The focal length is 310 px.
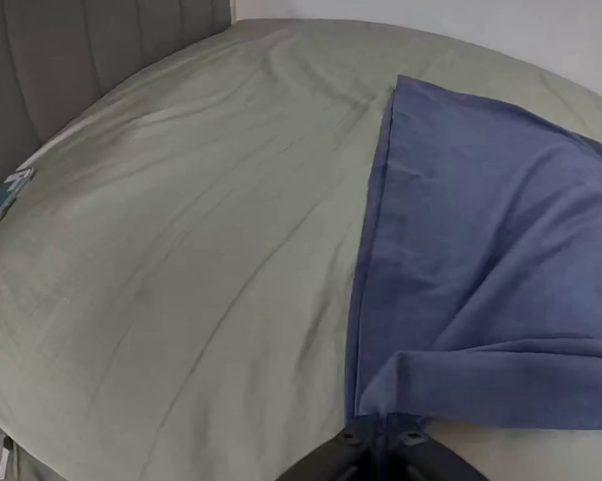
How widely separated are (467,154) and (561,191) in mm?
115

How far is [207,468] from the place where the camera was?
127mm

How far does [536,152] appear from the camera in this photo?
306 mm

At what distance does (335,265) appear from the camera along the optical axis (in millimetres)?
206

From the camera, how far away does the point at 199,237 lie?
231 millimetres

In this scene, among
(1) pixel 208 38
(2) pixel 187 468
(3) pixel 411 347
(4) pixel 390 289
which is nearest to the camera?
(2) pixel 187 468

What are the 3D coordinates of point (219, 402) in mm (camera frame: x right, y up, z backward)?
(-47, -83, -150)

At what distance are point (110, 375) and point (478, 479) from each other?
0.199m

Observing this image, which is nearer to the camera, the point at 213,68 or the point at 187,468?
the point at 187,468

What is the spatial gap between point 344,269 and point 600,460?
21.6cm

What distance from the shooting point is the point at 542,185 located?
263 millimetres

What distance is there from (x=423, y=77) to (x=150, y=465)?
0.597 m

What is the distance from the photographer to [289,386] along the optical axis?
154mm

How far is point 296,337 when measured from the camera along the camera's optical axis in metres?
0.173

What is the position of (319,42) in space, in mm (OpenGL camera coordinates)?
(16, 445, -625)

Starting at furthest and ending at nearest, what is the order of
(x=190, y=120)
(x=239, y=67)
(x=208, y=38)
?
(x=208, y=38), (x=239, y=67), (x=190, y=120)

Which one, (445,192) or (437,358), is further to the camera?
(445,192)

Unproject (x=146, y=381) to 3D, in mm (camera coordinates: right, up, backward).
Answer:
(-95, -76, -160)

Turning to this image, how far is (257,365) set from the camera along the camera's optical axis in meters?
0.163

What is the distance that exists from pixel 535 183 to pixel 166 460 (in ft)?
1.288

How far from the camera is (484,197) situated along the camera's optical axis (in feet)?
0.817

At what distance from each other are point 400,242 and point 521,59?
1089mm

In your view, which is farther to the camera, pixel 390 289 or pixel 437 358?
pixel 390 289
